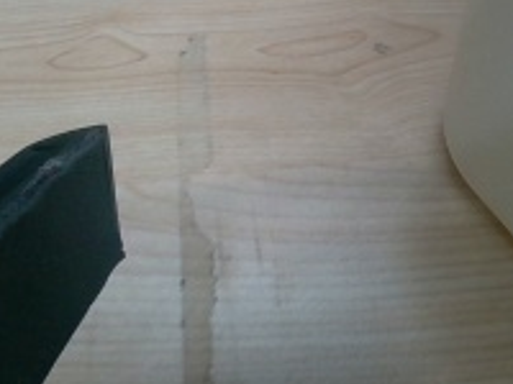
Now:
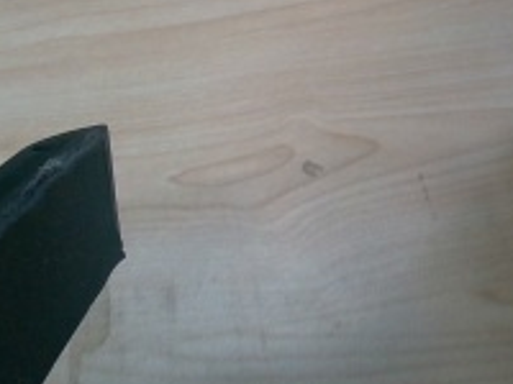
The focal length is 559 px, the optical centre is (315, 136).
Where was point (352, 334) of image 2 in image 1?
[422, 169]
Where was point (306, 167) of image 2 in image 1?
[377, 47]
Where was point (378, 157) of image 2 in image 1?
[439, 43]
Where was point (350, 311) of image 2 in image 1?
[419, 153]
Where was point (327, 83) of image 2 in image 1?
out of view
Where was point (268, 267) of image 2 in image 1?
[347, 118]
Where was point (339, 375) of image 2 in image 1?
[412, 198]
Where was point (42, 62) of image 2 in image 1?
out of view
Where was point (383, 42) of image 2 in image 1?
out of view
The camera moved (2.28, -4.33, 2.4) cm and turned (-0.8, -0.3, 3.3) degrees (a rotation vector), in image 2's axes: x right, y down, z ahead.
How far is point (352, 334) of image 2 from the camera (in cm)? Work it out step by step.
In image 1: (422, 169)
Lens distortion: small
Corrected for the turn = (422, 169) rotated by (0.8, 0.3, -3.3) degrees = (426, 155)
Parallax in y = 155 − 334 = -179 px
Pixels from centre = 155 − 136 = 19 px
Depth = (focal length × move down − pixels from centre × move ahead) / parallax = (559 × (-4.33) − 19 × 2.4) / (-179) = (-2420.47 − 45.6) / (-179) = -2466.07 / (-179) = 13.8 cm
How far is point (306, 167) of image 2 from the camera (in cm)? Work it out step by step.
In image 1: (377, 47)
Lens distortion: small
Corrected for the turn = (377, 47) rotated by (0.8, 0.3, -3.3) degrees = (375, 35)
Parallax in y = 35 − 167 = -132 px
Pixels from centre = 35 − 136 = -101 px
Depth = (focal length × move down − pixels from centre × move ahead) / parallax = (559 × (-4.33) − (-101) × 2.4) / (-132) = (-2420.47 − (-242.4)) / (-132) = -2178.07 / (-132) = 16.5 cm
